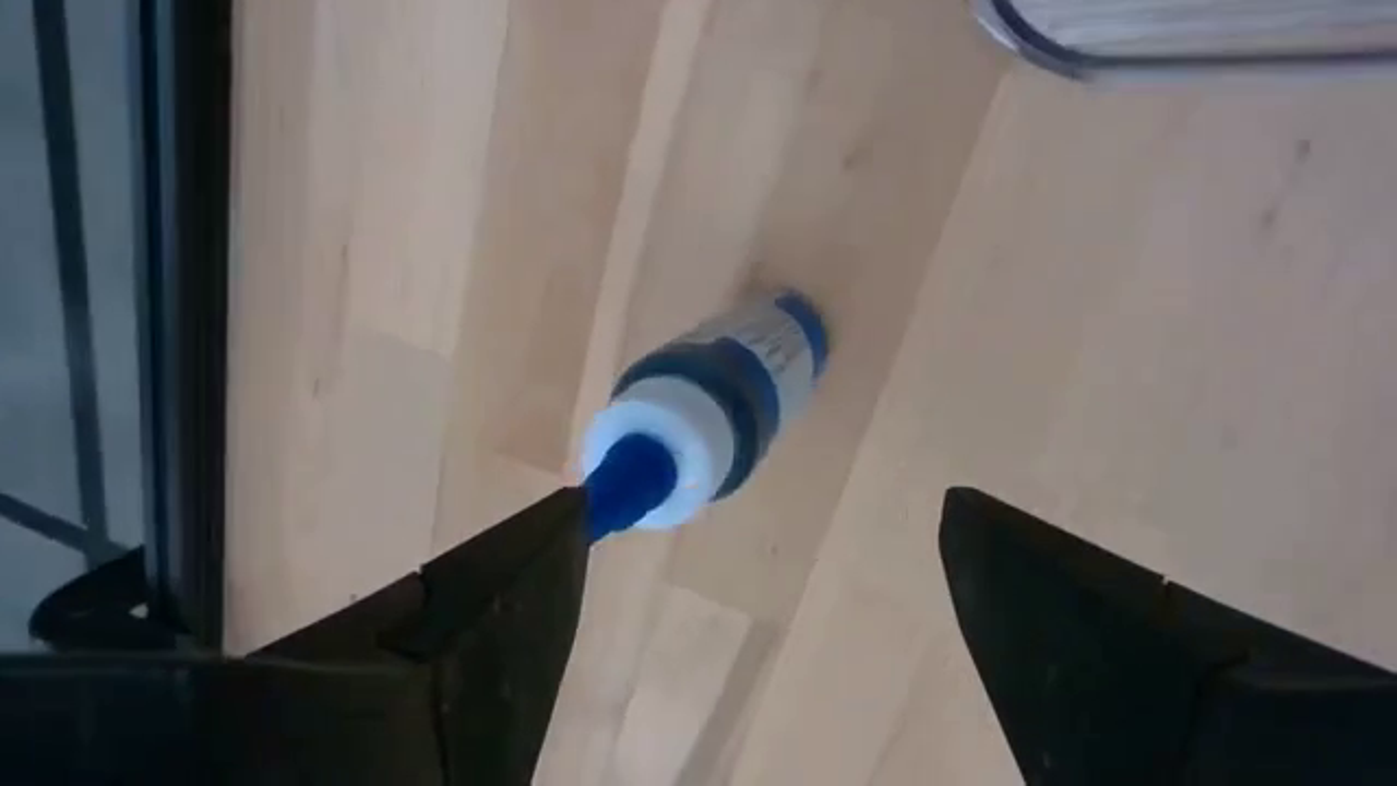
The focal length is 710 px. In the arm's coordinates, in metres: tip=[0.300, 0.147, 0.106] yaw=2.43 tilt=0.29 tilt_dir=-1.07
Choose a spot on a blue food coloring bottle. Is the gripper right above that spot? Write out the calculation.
Blue food coloring bottle: at (710, 409)
Going straight down, the gripper lands at: (840, 375)
Error right in the image ≈ -0.018 m
Error up in the image ≈ 0.010 m (measured parallel to the ground, though from here the point appears below the landing spot)
Image right, in the arm's axes = (cos(yaw), sin(yaw)) = (cos(2.43), sin(2.43)) = (-0.757, 0.653)
Image up, in the arm's axes = (-sin(yaw), cos(yaw)) = (-0.653, -0.757)
Move = error right × image right + error up × image up = -0.018 × (-0.757, 0.653) + 0.010 × (-0.653, -0.757) = (0.007, -0.019) m
Goal = tip + move = (0.300, 0.147) + (0.007, -0.019) = (0.307, 0.128) m
Length of the move = √(0.007² + (-0.019)²) = 0.02025 m
Lined up (within 0.02 m)? 0.02025 ≥ 0.02, so no
